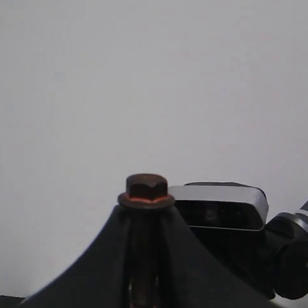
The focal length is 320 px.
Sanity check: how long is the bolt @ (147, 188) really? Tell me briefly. Measured along its longest side, the bolt @ (147, 188) is about 1.4 cm.
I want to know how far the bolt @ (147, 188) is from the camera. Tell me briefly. The camera sees the bolt @ (147, 188) at a depth of 10.5 cm.
